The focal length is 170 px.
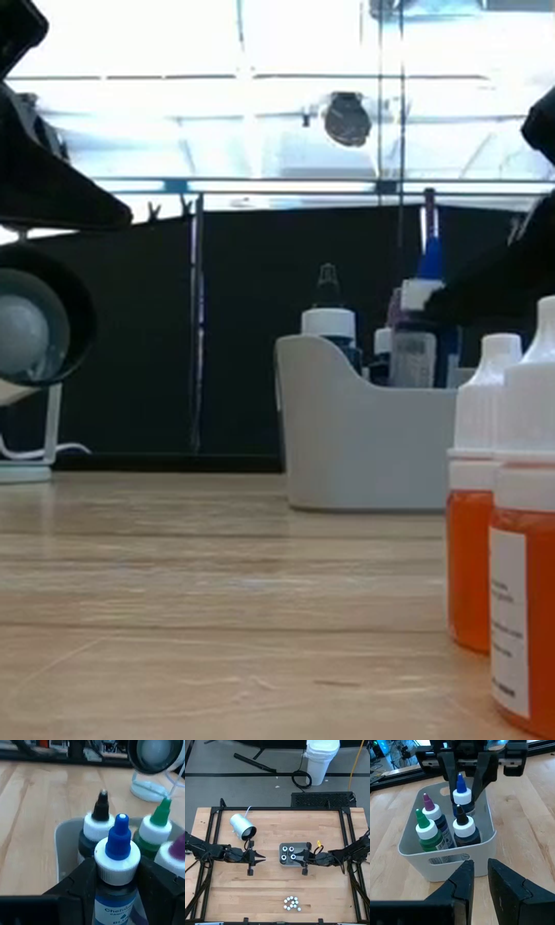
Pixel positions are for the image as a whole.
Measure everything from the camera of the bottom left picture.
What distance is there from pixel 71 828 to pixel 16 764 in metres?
0.425

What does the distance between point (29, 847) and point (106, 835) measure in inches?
5.80

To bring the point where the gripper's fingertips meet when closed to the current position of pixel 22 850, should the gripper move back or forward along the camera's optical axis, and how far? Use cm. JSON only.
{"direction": "forward", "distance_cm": 13.2}

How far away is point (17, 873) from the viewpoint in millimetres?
210

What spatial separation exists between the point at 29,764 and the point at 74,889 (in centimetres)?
52.7

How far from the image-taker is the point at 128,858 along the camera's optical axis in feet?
0.302

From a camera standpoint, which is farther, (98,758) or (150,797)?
(98,758)

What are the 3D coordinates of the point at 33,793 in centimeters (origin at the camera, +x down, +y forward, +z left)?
(-8.6, 37.4, 12.9)

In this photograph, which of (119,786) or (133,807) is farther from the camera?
(119,786)

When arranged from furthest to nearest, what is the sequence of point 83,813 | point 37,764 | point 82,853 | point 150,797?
1. point 37,764
2. point 150,797
3. point 83,813
4. point 82,853

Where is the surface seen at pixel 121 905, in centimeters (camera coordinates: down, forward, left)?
(4.3, 9.9, -1.7)

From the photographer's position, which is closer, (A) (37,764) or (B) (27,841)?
(B) (27,841)

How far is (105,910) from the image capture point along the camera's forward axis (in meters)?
0.103

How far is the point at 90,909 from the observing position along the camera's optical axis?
0.078 metres

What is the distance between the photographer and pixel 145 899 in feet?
0.281

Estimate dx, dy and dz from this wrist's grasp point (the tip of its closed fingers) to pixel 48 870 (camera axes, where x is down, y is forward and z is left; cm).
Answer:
(3.0, 10.9, 7.2)

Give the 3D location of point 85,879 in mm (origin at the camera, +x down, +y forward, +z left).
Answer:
(20, 72, 3)

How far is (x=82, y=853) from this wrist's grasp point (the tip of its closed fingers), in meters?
0.054

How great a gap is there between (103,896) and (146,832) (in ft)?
0.246

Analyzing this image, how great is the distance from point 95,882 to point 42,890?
0.417 feet

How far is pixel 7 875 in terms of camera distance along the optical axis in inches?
8.14

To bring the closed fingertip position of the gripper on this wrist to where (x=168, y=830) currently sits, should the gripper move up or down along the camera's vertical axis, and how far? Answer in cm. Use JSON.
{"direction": "up", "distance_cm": 2.1}

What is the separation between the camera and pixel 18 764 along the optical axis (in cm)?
49.6

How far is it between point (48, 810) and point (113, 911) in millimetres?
261

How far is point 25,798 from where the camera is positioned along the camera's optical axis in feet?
1.150

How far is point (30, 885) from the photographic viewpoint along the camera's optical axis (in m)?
0.199

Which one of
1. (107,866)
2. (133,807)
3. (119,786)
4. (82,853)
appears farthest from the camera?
(119,786)
